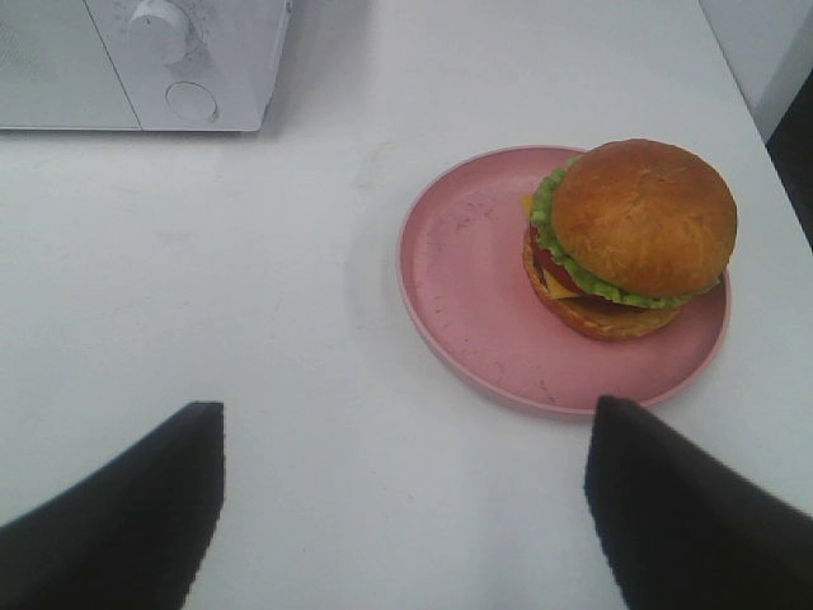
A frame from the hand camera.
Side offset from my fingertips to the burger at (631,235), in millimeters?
To line the gripper up with the burger at (631,235), it needs to move 123 millimeters to the right.
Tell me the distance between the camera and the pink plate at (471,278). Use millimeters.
Relative to the camera, the pink plate at (471,278) sits at a depth of 422 millimeters.
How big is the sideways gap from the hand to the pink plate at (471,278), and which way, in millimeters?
The left/right displacement of the pink plate at (471,278) relative to the tool tip is 50 millimeters to the right.
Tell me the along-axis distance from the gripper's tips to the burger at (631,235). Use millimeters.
The forward offset of the burger at (631,235) from the gripper's fingertips along the gripper's pointing direction is 217 millimeters.
